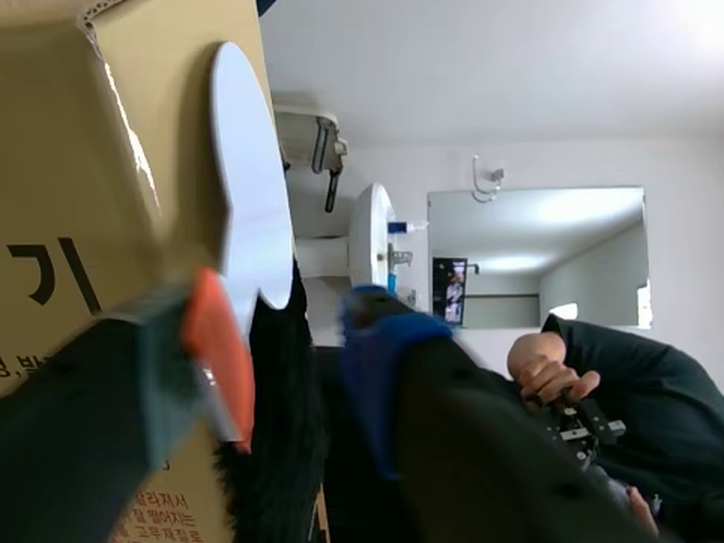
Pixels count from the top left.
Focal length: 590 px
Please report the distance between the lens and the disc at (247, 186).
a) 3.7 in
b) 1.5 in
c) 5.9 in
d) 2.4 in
c)
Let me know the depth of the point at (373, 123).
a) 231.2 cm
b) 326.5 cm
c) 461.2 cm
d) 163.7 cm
a)
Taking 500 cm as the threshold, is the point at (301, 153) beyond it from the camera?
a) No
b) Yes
a)
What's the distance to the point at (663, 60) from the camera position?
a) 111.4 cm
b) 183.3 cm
b)
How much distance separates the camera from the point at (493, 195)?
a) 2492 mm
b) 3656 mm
a)
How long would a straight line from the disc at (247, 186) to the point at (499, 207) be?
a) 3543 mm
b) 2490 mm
b)
